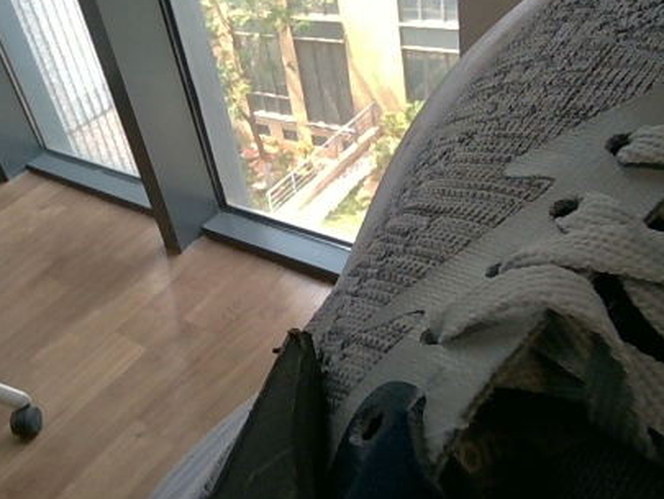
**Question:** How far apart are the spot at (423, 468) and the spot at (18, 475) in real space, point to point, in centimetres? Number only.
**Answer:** 117.3

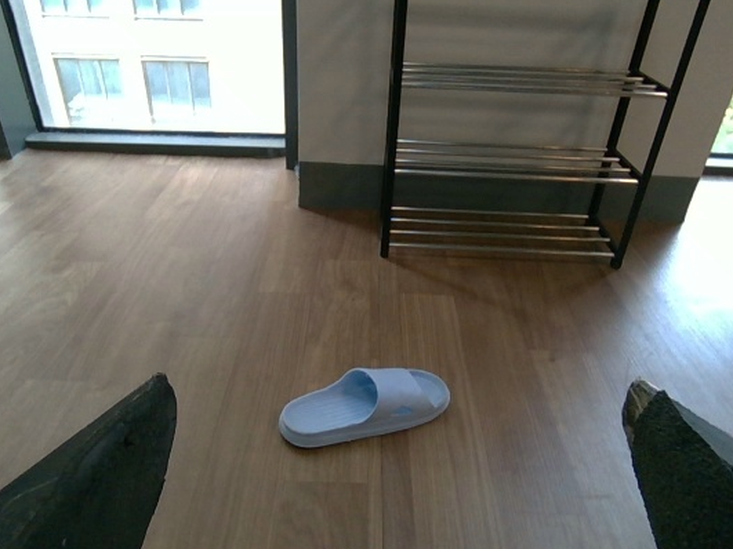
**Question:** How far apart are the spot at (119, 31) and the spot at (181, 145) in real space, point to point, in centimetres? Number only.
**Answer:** 42.5

